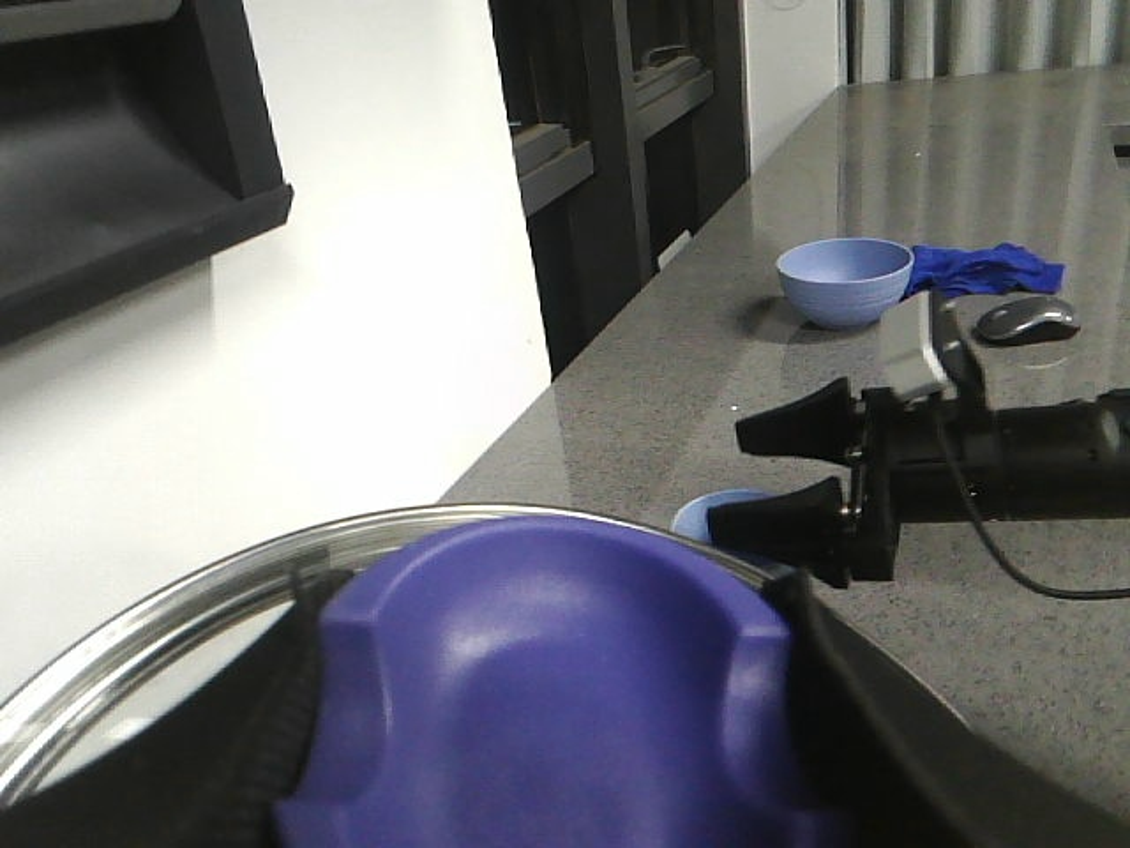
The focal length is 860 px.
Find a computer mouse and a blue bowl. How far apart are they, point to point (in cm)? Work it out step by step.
Computer mouse: pixel (1030, 318), depth ~ 85.4 cm
Blue bowl: pixel (860, 287), depth ~ 88.9 cm
Gap in the image plane ~ 15.7 cm
Depth gap = 88.9 - 85.4 = 3.5 cm
Distance = sqrt(gap in the image plane**2 + depth gap**2) = sqrt(15.7**2 + 3.5**2) = 16.1 cm
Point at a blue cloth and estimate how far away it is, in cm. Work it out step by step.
Position in the image: (998, 269)
Edge pixels: (983, 250), (984, 293)
Span in pixels = sqrt((984 - 983)**2 + (293 - 250)**2) = 43 px
Physical span ~ 4.9 cm
Depth = focal length * physical span / span in pixels = 860 * 4.9 / 43 = 98.0 cm
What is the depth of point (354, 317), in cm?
66.0
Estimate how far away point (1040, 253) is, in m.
1.053
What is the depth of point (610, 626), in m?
0.099
